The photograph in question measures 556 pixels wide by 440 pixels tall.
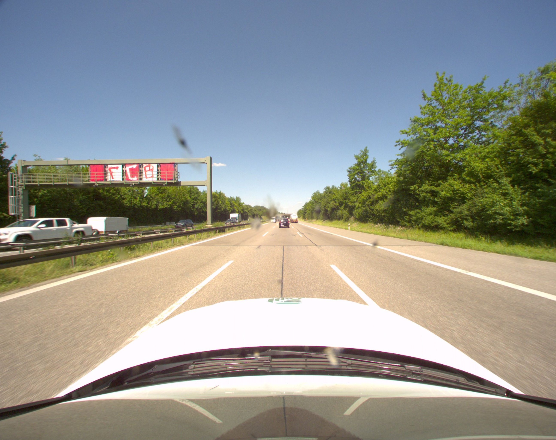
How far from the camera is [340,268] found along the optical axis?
20.6 feet

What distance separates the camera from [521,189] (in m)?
12.9

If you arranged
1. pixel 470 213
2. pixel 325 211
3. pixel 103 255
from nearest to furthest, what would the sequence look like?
pixel 103 255 → pixel 470 213 → pixel 325 211

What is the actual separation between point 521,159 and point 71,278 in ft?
71.2

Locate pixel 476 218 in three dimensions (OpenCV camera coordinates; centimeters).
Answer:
(1389, 1, 1487)

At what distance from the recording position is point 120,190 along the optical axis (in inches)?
1479

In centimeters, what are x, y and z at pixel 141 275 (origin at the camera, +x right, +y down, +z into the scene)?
(-390, 154, 576)

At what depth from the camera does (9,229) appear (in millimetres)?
8347

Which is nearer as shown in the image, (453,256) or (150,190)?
(453,256)

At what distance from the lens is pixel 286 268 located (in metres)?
6.27

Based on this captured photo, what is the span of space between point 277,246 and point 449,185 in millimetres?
18030

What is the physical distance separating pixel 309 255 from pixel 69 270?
7.73 m

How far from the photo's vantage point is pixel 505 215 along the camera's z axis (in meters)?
12.1

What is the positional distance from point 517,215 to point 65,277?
1976 centimetres

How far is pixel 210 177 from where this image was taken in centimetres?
2254

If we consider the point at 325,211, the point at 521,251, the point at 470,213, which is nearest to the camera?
the point at 521,251

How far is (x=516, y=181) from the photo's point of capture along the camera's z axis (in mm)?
12686

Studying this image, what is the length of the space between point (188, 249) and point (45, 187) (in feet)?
82.1

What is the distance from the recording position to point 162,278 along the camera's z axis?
5.27 metres

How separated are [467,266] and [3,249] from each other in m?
15.2

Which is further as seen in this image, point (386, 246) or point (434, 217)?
point (434, 217)

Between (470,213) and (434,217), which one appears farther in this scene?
(434,217)

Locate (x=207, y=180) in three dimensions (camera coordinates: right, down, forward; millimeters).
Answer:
(-7977, -4101, 22432)
